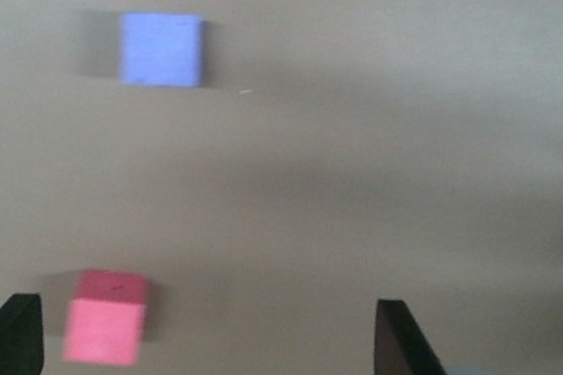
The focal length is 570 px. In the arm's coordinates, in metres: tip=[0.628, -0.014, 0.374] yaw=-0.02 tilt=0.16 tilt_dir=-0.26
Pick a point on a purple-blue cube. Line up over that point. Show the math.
Purple-blue cube: at (161, 44)
Spot straight below the gripper: (174, 134)
Offset right in the image ~ -0.010 m
Offset up in the image ~ 0.085 m
Image right, in the arm's axes = (cos(yaw), sin(yaw)) = (cos(-0.02), sin(-0.02)) = (1.000, -0.020)
Image up, in the arm's axes = (-sin(yaw), cos(yaw)) = (0.020, 1.000)
Move = offset right * image right + offset up * image up = -0.010 * (1.000, -0.020) + 0.085 * (0.020, 1.000) = (-0.008, 0.085) m
Target = tip + move = (0.628, -0.014) + (-0.008, 0.085) = (0.620, 0.071) m
Distance to move = sqrt((-0.008)**2 + 0.085**2) = 0.085 m
Lined up before moving (within 0.02 m)? 0.085 >= 0.02, so no
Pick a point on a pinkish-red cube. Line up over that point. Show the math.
Pinkish-red cube: at (110, 301)
Spot straight below the gripper: (174, 134)
Offset right in the image ~ -0.063 m
Offset up in the image ~ -0.138 m
Image right, in the arm's axes = (cos(yaw), sin(yaw)) = (cos(-0.02), sin(-0.02)) = (1.000, -0.020)
Image up, in the arm's axes = (-sin(yaw), cos(yaw)) = (0.020, 1.000)
Move = offset right * image right + offset up * image up = -0.063 * (1.000, -0.020) + (-0.138) * (0.020, 1.000) = (-0.066, -0.137) m
Target = tip + move = (0.628, -0.014) + (-0.066, -0.137) = (0.562, -0.151) m
Distance to move = sqrt((-0.066)**2 + (-0.137)**2) = 0.152 m
Lined up before moving (within 0.02 m)? 0.152 >= 0.02, so no
